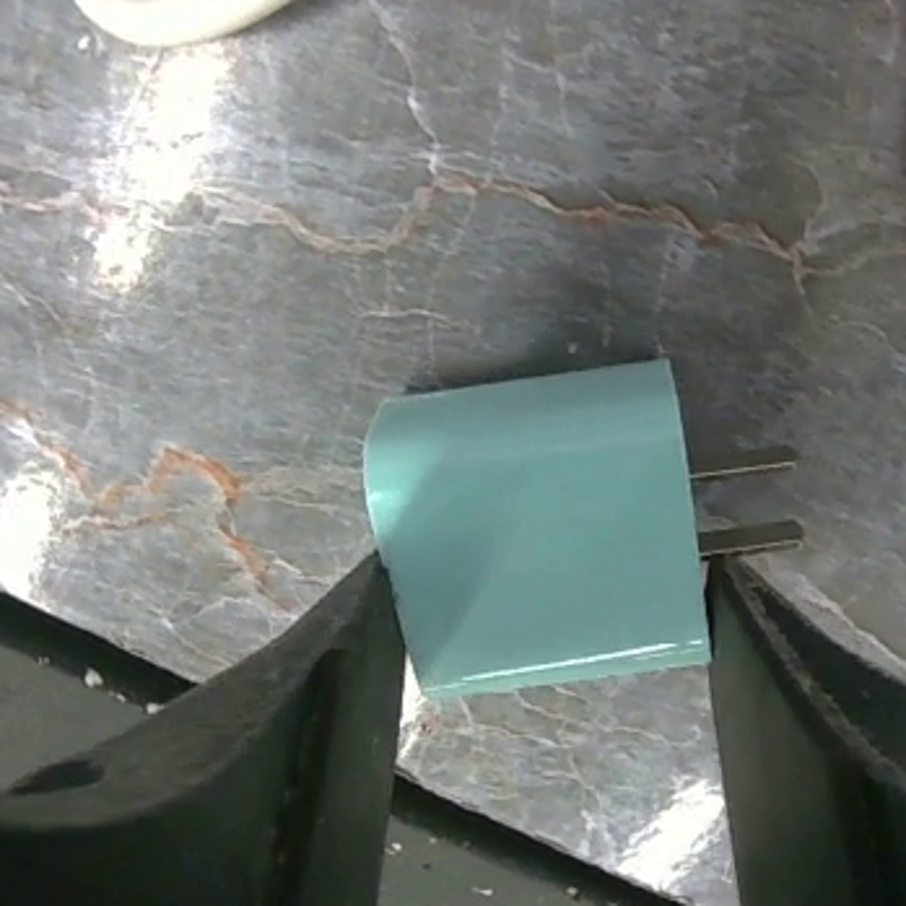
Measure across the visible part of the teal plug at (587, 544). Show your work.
True size ≈ 4.1 cm
Edge pixels: (564, 373), (605, 674)
Size in pixels = √((605 - 564)² + (674 - 373)²) = 304 px
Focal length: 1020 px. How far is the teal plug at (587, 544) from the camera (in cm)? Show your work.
Distance from the camera = focal length · true size / size in pixels = 1020 · 4.1 / 304 = 13.8 cm
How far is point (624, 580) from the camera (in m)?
0.133
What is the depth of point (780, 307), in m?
0.147
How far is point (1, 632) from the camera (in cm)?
17.5
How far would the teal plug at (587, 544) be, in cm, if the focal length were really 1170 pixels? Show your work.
Distance from the camera = focal length · true size / size in pixels = 1170 · 4.1 / 304 = 15.8 cm
